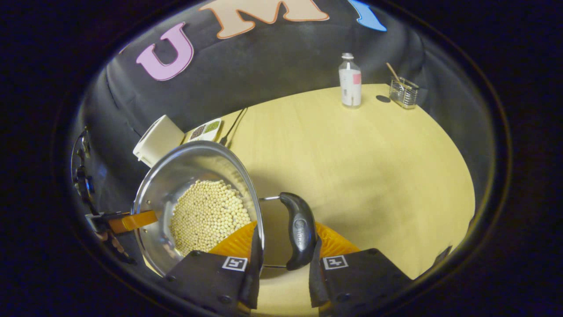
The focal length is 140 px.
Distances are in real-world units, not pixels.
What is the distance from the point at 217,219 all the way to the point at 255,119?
0.367 meters

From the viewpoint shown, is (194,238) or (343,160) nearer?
(194,238)

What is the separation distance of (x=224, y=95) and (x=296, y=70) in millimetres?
281

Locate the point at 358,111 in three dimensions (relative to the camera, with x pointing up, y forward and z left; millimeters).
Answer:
(163, 338, -220)

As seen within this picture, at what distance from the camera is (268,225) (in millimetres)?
223

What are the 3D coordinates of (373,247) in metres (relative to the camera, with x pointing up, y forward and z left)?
(-0.156, 0.151, -0.148)

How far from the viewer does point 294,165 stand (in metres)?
0.296

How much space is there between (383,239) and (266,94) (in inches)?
23.06

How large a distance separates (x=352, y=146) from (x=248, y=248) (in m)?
0.288

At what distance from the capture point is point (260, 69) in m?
0.374

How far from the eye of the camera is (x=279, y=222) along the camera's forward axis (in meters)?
0.225

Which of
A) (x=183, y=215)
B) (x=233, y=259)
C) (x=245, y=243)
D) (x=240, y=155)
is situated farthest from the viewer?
(x=240, y=155)

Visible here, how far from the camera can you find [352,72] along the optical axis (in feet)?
0.826

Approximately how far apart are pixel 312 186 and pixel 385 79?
0.607 meters

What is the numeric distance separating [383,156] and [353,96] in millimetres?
205

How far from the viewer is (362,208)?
20.0 cm

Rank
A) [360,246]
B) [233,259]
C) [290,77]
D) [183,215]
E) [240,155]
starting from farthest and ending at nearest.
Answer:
[290,77] > [240,155] > [183,215] > [360,246] > [233,259]

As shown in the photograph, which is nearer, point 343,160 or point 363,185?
point 363,185

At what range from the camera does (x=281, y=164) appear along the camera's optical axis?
12.09 inches

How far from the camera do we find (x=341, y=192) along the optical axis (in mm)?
231

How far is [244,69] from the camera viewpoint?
36.5 centimetres

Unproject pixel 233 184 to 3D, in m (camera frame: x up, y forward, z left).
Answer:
(-0.040, 0.206, 0.075)

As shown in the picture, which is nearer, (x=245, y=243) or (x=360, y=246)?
(x=245, y=243)
